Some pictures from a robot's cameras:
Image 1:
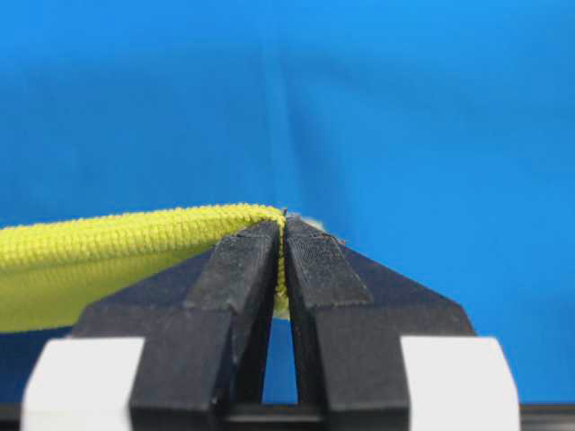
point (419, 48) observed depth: 9.2 inches
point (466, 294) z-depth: 8.0 inches
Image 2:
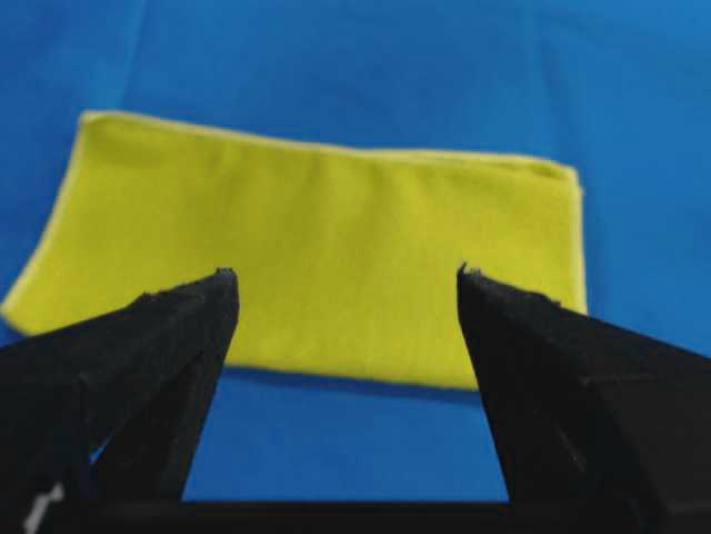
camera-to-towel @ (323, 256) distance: 14.4 inches
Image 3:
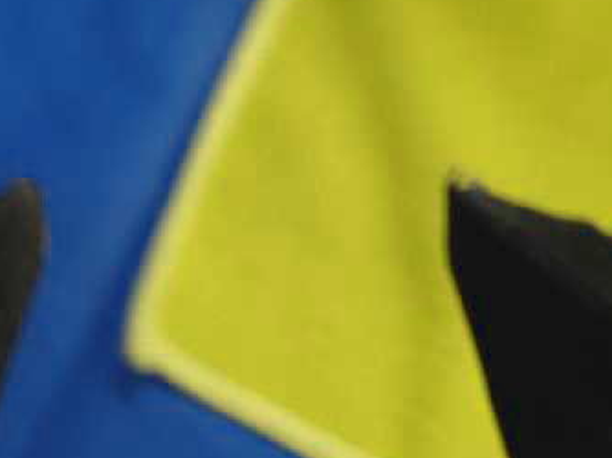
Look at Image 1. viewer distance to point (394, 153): 8.8 inches
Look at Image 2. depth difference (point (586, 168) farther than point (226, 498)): 3.1 inches
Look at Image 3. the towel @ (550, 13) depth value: 11.5 inches
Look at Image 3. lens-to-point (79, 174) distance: 10.4 inches
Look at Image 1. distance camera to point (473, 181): 8.6 inches
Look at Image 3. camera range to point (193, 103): 10.8 inches
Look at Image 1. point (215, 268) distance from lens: 3.8 inches
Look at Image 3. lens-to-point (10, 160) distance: 10.4 inches
